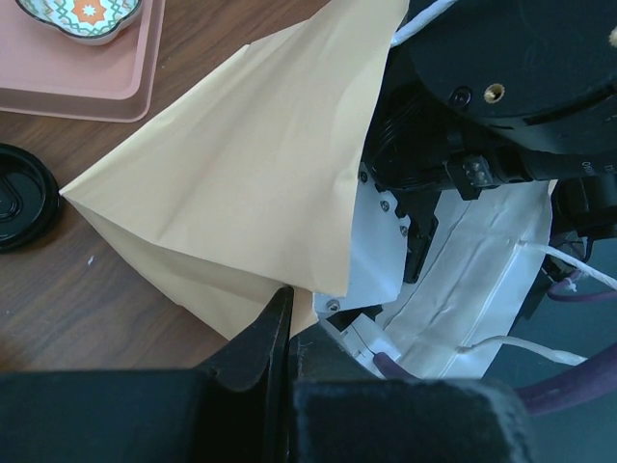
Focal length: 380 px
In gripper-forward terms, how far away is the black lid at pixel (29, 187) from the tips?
The along-axis distance from the fingertips to the black lid at pixel (29, 187) works out to 16.4 centimetres.
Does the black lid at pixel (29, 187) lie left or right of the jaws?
The black lid at pixel (29, 187) is positioned to the gripper's left.
